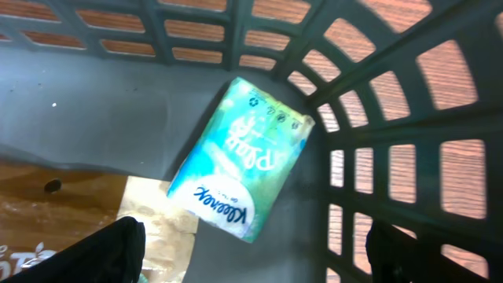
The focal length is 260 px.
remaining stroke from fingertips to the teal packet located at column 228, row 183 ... 3.9 centimetres
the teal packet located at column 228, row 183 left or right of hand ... left
